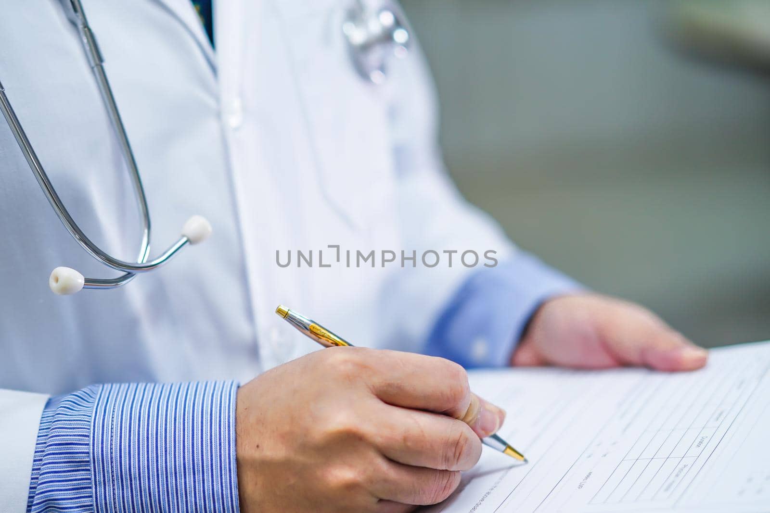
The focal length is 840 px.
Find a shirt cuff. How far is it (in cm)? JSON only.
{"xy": [494, 311], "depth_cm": 55.3}
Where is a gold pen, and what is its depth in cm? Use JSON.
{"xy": [340, 342], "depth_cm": 37.7}
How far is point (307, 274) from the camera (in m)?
0.475
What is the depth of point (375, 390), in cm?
35.0
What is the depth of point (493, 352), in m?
0.547
